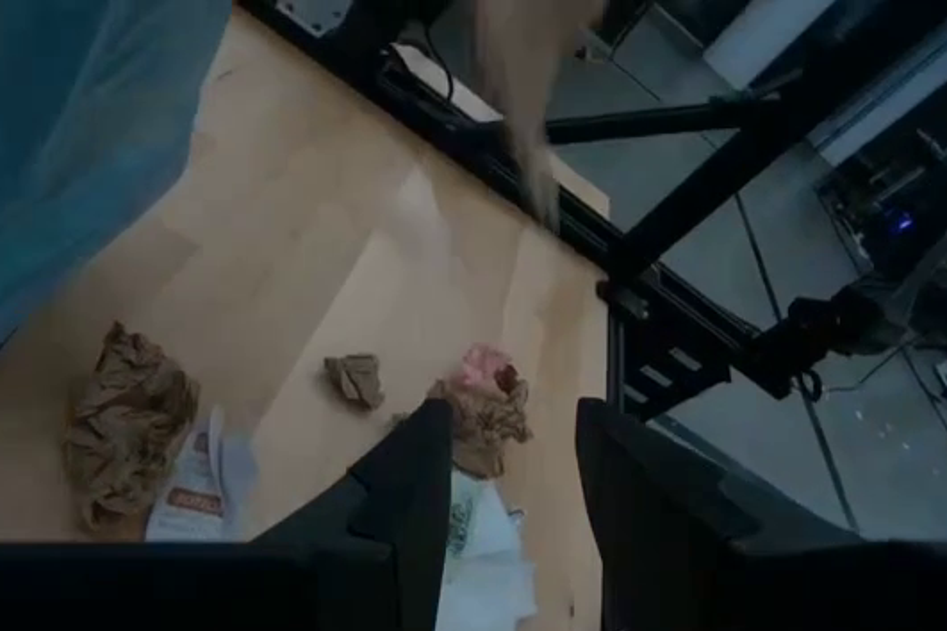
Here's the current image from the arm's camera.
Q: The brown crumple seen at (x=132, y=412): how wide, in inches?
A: Approx. 2 inches.
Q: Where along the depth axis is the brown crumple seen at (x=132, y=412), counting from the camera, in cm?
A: Approx. 27 centimetres.
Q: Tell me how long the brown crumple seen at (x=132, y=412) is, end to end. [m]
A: Approx. 0.08 metres.
